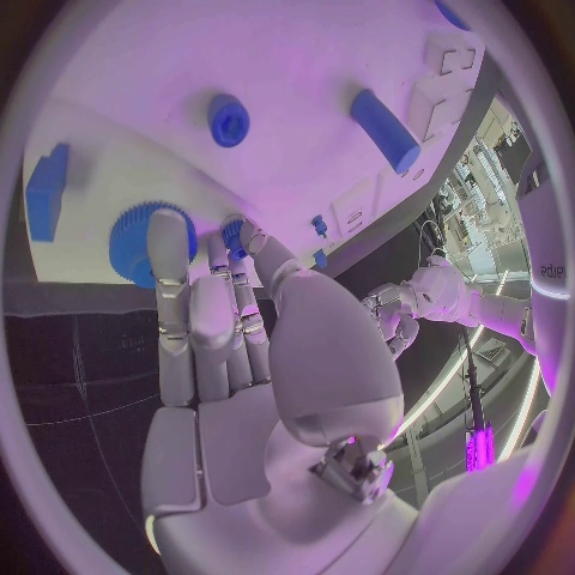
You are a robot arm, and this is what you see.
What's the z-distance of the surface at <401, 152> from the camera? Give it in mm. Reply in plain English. The range from the camera to the surface at <401, 152> is 51 millimetres.
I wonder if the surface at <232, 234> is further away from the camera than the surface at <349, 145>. Yes.
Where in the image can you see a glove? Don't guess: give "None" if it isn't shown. None
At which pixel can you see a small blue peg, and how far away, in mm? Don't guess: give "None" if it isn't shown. <232, 235>, 117 millimetres
